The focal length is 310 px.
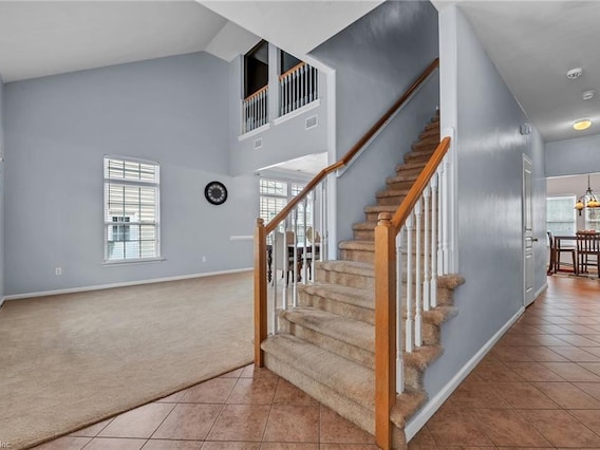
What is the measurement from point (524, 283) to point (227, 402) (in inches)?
149

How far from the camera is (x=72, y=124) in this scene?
16.9 ft

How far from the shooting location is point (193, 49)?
6.38m

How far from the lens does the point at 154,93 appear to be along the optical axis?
603 centimetres

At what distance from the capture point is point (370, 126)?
11.1 ft

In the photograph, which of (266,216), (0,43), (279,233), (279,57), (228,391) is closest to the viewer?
(228,391)

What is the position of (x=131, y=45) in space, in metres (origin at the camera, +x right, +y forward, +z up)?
(-2.64, 4.98, 2.81)

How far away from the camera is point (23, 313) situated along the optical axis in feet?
13.0

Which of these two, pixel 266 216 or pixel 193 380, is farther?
pixel 266 216

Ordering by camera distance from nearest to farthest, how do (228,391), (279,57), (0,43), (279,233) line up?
(228,391) < (279,233) < (0,43) < (279,57)

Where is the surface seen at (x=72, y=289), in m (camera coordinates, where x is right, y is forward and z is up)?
(-3.66, 5.16, -1.05)

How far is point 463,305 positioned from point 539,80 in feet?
8.58

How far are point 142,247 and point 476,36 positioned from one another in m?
5.99

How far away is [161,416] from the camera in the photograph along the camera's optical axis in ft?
5.99

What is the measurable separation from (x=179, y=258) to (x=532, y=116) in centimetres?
642

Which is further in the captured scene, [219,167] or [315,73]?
[219,167]

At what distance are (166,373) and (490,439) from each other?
83.4 inches

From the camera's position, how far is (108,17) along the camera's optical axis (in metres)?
3.86

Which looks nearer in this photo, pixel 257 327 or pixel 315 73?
pixel 257 327

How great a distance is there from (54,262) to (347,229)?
4744 millimetres

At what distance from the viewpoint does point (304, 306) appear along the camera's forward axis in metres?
2.62

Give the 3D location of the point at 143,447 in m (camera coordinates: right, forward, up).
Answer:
(-0.78, 1.58, -1.11)

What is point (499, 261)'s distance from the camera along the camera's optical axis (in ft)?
9.50
